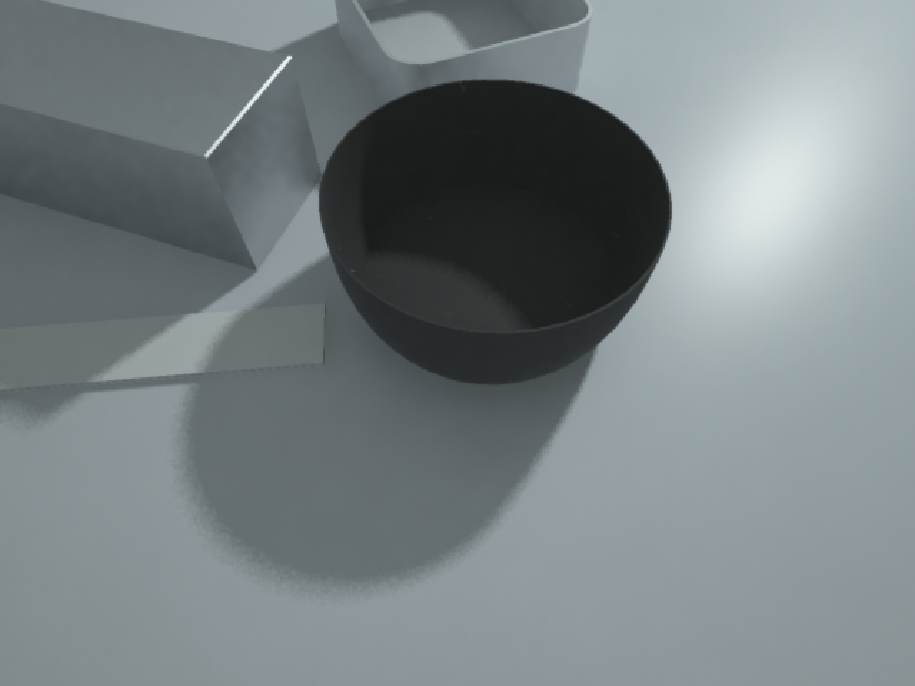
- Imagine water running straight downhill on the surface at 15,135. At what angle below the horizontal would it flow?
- ~90°
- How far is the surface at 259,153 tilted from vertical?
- ~0°
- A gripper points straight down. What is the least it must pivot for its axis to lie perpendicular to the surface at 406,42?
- ~0°
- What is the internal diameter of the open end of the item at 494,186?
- ~0.136 m
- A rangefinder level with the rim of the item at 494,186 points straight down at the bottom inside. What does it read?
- ~0.054 m
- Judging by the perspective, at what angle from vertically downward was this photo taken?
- ~32°
